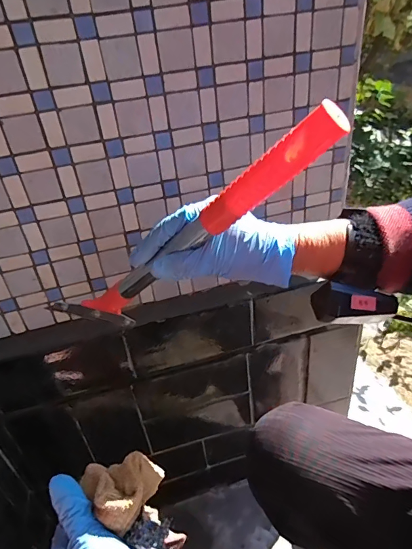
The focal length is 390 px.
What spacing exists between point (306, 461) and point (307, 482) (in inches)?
0.76

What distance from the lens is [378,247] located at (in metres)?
0.33

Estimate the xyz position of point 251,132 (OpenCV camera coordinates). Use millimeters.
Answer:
(60, -185, 507)

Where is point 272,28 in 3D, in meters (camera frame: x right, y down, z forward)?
(0.077, -0.284, 0.448)

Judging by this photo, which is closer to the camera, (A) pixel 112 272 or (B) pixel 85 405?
(A) pixel 112 272

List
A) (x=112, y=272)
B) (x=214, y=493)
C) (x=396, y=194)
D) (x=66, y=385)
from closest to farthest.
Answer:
(x=112, y=272) → (x=66, y=385) → (x=214, y=493) → (x=396, y=194)

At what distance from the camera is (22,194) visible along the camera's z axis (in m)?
0.47

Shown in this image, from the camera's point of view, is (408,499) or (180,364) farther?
(180,364)

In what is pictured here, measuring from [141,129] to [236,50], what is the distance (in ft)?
0.47

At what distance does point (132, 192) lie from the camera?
50.2cm

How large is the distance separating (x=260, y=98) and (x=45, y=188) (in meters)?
0.29

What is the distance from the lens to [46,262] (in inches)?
20.54

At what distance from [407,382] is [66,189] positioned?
3.999 ft

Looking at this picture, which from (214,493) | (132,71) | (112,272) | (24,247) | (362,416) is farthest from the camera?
(362,416)

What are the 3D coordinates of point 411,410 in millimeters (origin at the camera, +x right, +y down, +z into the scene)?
(618, 408, 1165)

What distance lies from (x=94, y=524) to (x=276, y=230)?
0.28 m

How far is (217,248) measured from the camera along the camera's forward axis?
32.5cm

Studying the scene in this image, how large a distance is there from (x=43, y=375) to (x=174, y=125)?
404 mm

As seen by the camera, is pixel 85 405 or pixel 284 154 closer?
pixel 284 154

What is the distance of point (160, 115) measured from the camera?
46.4 centimetres

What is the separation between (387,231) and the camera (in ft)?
1.08

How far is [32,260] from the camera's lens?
515mm

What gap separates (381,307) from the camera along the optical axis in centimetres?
34.1
